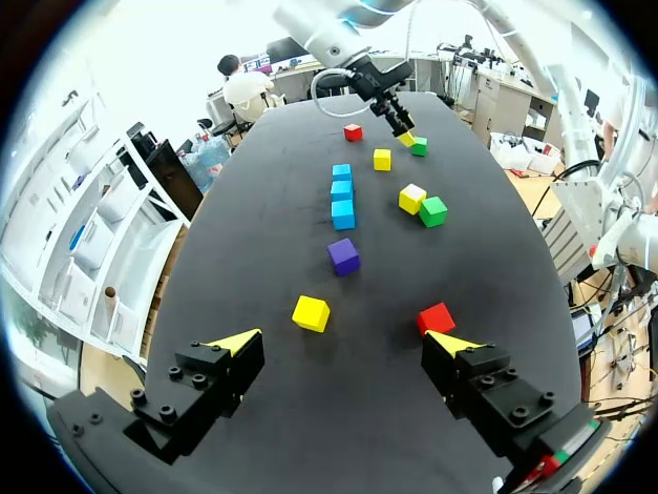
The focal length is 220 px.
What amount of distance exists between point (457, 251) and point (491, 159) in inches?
11.88

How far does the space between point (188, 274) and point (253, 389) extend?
233 mm

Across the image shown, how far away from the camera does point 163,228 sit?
1487 millimetres

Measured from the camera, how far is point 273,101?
183.2 cm

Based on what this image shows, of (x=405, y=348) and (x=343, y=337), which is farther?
(x=343, y=337)

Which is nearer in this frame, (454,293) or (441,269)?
(454,293)

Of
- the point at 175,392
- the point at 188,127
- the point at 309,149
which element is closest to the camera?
the point at 175,392

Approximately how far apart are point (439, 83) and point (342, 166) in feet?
9.459

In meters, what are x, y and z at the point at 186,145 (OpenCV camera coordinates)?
(-1.558, -1.097, 1.844)

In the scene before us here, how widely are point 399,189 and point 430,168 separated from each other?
0.097 m

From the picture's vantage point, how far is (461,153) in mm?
395

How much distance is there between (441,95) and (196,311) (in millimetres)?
3082

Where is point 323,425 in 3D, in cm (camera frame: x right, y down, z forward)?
(-0.9, 18.8, 17.9)

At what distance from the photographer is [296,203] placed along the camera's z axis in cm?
37.9

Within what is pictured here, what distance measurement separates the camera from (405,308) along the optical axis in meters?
0.241

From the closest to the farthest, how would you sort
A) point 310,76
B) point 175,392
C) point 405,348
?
point 175,392
point 405,348
point 310,76

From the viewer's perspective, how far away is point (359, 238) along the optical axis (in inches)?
12.27

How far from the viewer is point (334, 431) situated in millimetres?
173

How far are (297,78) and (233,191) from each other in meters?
2.673

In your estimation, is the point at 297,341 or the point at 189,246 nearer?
the point at 297,341

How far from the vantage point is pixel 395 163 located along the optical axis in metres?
0.401

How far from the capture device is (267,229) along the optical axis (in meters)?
0.355

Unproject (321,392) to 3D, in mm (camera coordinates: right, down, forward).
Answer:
(-10, 157, 202)
